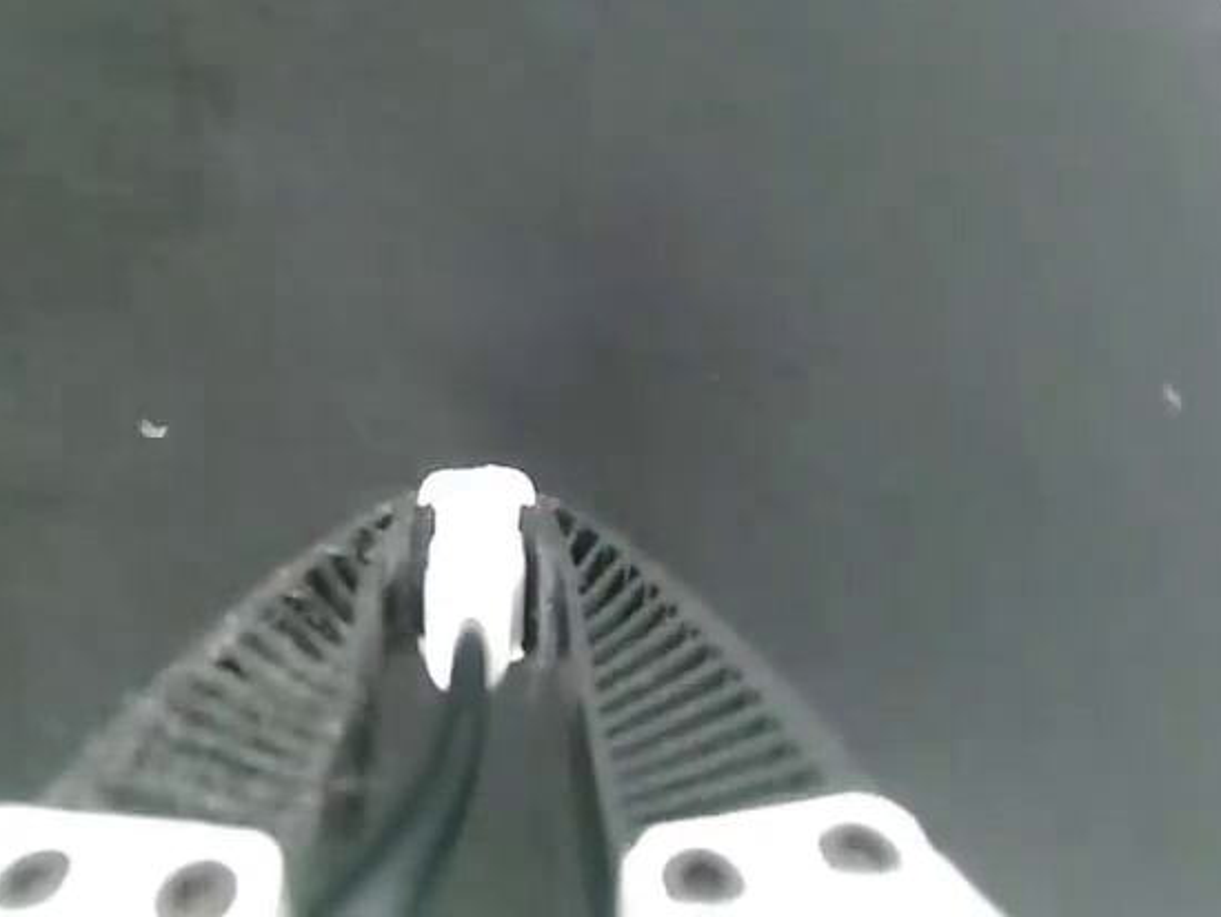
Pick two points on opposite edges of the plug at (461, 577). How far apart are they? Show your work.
Physical size ≈ 1.2 cm
Edges: (425, 577), (525, 577)
Size in the image = 525 − 425 = 100 px
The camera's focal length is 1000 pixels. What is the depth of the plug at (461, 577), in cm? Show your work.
Distance = focal length × physical size / size in the image = 1000 × 1.2 / 100 = 12.0 cm
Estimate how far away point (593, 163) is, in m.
0.235
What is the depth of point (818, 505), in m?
0.235
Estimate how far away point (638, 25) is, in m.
0.250
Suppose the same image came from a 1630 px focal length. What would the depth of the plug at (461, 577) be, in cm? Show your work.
Distance = focal length × physical size / size in the image = 1630 × 1.2 / 100 = 19.6 cm
